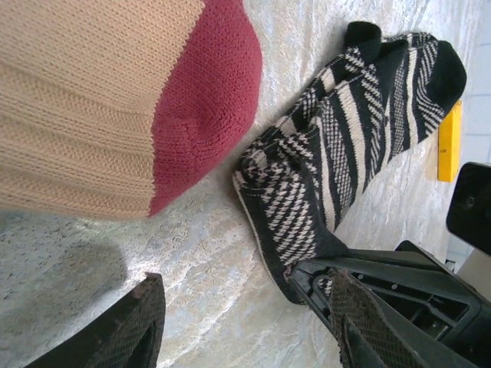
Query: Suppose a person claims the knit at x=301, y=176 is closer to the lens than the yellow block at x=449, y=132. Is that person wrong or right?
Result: Right
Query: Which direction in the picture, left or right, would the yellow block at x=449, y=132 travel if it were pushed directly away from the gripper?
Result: Right
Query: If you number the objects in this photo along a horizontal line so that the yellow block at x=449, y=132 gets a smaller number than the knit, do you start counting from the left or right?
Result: Right
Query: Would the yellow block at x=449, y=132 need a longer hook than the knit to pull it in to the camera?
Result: Yes
